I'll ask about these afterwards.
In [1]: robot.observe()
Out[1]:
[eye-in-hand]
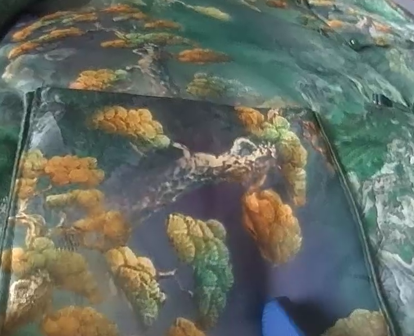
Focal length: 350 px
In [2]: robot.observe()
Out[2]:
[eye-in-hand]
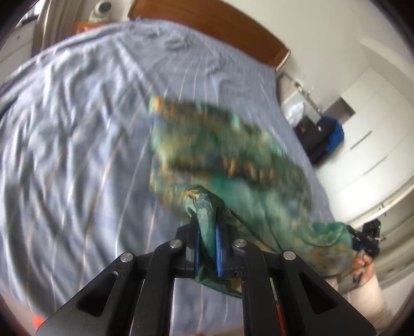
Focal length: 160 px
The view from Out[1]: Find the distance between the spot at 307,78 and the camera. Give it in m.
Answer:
0.192
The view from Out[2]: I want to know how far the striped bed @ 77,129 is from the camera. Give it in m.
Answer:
0.232
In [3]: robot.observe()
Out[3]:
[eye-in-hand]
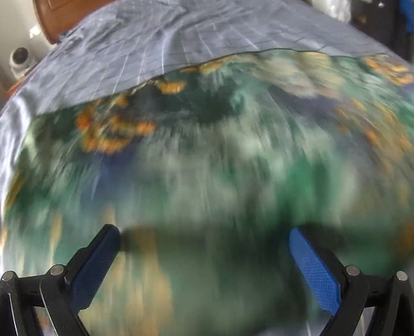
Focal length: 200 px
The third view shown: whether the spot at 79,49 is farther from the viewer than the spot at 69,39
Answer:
nope
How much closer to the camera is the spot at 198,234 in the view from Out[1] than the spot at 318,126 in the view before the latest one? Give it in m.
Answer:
1.408
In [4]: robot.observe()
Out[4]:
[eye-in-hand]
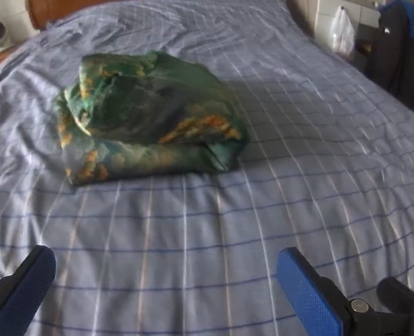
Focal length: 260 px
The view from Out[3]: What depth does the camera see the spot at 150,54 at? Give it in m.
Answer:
0.412
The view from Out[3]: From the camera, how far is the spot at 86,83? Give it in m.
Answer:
0.389
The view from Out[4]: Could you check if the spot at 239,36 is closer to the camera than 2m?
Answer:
yep
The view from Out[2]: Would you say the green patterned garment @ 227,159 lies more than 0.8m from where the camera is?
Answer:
nope
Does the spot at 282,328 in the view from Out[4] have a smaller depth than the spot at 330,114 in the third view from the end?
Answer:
yep
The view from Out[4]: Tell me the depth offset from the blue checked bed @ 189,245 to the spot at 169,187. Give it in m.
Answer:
0.071
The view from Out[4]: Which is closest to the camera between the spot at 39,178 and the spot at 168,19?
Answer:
spot at 39,178
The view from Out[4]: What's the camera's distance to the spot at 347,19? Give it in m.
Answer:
1.492
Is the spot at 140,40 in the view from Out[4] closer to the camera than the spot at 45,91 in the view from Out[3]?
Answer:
nope
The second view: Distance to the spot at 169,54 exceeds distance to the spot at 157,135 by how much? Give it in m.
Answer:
0.405
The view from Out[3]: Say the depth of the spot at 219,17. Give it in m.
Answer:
0.558
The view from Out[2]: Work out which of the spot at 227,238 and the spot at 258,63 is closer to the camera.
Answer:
spot at 227,238
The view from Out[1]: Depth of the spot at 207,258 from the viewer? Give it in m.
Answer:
0.107
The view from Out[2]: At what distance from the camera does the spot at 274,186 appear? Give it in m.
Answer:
0.411
